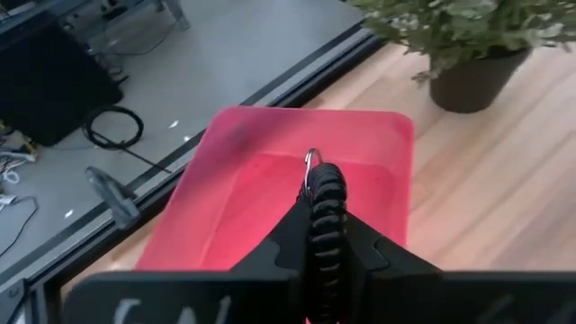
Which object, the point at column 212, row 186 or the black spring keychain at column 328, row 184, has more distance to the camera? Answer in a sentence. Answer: Of the point at column 212, row 186 and the black spring keychain at column 328, row 184, the more remote from the camera is the point at column 212, row 186.
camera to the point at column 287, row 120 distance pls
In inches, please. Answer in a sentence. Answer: In this image, the depth of the point at column 287, row 120 is roughly 11.2 in.
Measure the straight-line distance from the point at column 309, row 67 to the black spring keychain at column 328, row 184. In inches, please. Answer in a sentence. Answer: A straight line from the point at column 309, row 67 to the black spring keychain at column 328, row 184 would be 12.5 in long.
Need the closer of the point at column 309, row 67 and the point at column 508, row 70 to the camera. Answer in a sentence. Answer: Comparing the point at column 309, row 67 with the point at column 508, row 70, the nearer to the camera is the point at column 508, row 70.
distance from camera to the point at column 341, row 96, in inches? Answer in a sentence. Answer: Seen from the camera, the point at column 341, row 96 lies at a depth of 14.1 in.
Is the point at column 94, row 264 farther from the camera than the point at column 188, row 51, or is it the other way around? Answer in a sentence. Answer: Between the point at column 94, row 264 and the point at column 188, row 51, the one lying at greater depth is the point at column 188, row 51.
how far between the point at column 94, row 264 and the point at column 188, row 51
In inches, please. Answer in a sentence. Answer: From the point at column 94, row 264 to the point at column 188, row 51 it is 83.4 in.
